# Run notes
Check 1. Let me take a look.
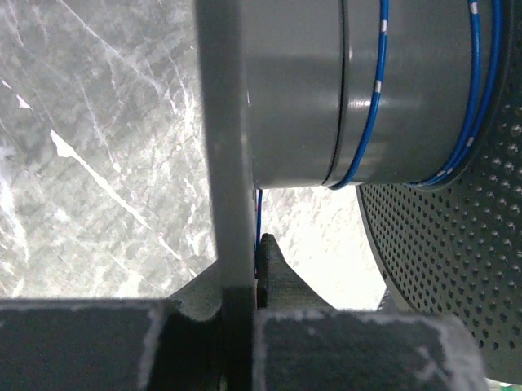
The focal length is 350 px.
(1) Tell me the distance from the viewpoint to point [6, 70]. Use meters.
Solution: 0.241 m.
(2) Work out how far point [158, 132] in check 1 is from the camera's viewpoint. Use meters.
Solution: 0.307 m.
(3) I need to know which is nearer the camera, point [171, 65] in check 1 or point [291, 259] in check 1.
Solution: Point [171, 65] in check 1.
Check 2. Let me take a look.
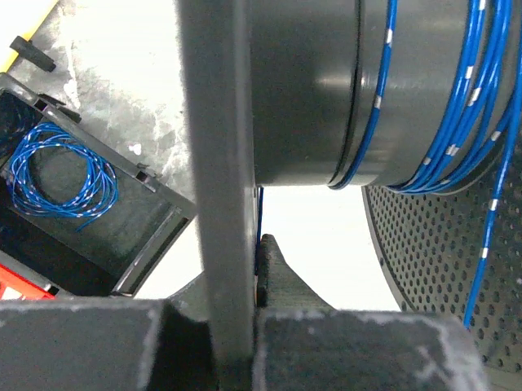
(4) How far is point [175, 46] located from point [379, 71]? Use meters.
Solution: 0.324 m.
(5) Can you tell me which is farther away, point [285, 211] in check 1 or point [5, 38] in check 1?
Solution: Point [285, 211] in check 1.
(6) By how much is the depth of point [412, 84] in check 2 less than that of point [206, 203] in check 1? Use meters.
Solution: 0.257 m.
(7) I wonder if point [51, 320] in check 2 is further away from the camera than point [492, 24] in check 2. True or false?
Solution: False.
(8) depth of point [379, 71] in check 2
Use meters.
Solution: 0.076 m.
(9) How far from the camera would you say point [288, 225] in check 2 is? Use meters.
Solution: 0.387 m.
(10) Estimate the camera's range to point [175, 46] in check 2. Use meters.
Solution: 0.354 m.
